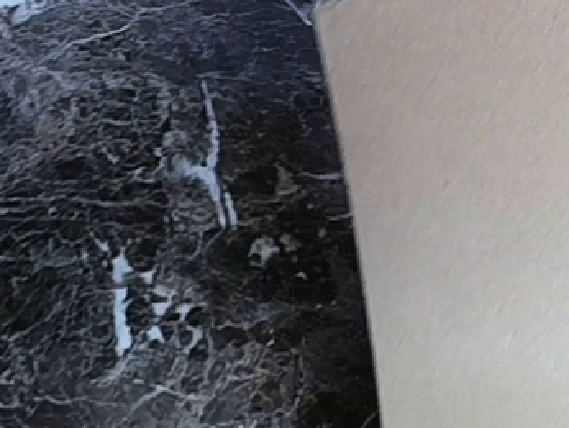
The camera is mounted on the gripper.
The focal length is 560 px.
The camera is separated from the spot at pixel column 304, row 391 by 24.3 cm.
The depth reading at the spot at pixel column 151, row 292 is 21.8 cm.
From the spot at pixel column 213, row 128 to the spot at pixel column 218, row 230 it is 4.8 cm.
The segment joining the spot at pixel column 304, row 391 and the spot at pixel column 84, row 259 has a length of 11.2 cm.
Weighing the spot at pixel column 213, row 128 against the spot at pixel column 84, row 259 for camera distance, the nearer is the spot at pixel column 84, row 259.
